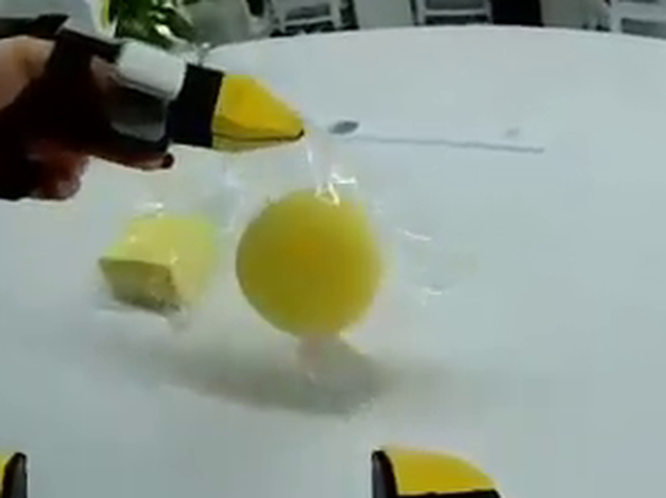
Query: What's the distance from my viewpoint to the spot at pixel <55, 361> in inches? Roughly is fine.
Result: 13
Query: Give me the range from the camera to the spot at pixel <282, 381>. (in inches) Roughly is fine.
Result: 12
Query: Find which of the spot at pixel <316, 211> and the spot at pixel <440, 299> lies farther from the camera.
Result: spot at pixel <440, 299>
